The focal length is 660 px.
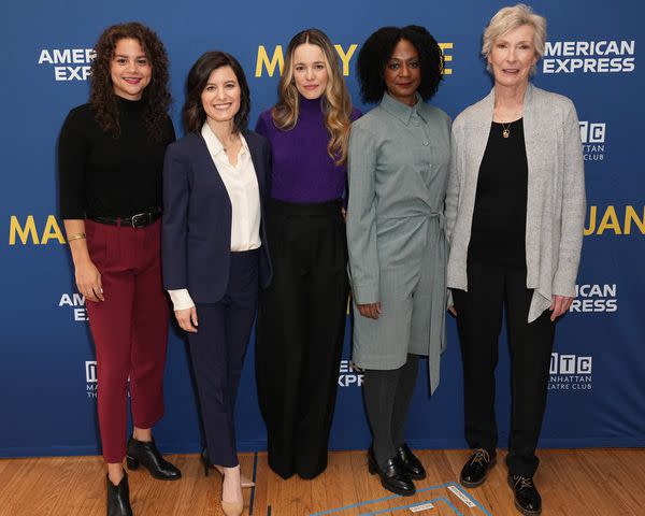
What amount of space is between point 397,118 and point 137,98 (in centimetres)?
89

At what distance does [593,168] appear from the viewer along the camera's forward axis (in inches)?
109

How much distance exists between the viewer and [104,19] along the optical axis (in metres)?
2.59

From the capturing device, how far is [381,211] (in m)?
2.32

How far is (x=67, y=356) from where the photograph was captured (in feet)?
9.44

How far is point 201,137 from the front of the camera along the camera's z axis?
2.22m

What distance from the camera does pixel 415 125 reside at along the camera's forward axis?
7.57 ft

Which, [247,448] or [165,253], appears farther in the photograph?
[247,448]

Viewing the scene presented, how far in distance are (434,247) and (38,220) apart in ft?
5.33

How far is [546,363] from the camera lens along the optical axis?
2.46 metres

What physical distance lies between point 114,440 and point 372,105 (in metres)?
1.61

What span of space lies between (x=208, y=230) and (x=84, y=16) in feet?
3.53

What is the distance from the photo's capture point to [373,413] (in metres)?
2.56

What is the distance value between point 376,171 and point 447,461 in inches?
53.5

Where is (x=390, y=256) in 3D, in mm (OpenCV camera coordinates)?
(240, -6, 2338)

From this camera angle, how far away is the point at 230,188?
2.22m

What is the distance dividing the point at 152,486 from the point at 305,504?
0.64 m

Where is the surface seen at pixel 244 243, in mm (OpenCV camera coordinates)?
(-266, -49, 2268)

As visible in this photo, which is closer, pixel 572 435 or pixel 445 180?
pixel 445 180

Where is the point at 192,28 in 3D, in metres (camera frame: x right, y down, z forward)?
(-0.51, -0.90, 2.62)

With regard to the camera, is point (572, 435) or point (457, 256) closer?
point (457, 256)
